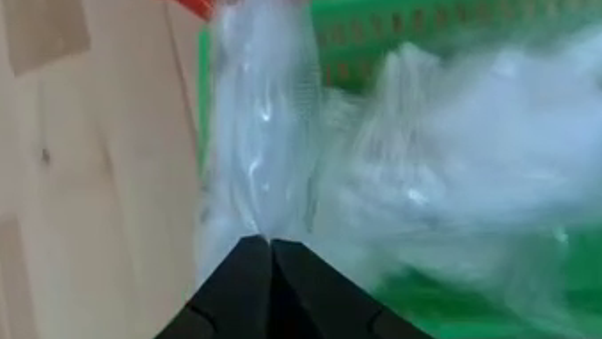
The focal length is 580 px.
The surface at (109, 149) sits 26.2 centimeters from the camera.
The distance from the camera to the surface at (150, 194) is 25.4 centimeters.
In camera coordinates, the surface at (368, 110) has a depth of 19.3 centimeters.
The distance from the camera to the surface at (487, 208) is 16.2 centimeters.
Measured from the camera, the surface at (405, 291) is 17.3 centimeters away.
